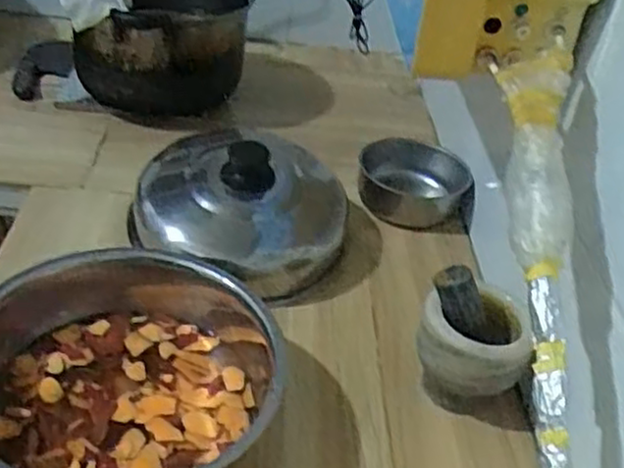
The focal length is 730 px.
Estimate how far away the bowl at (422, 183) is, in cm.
100.1
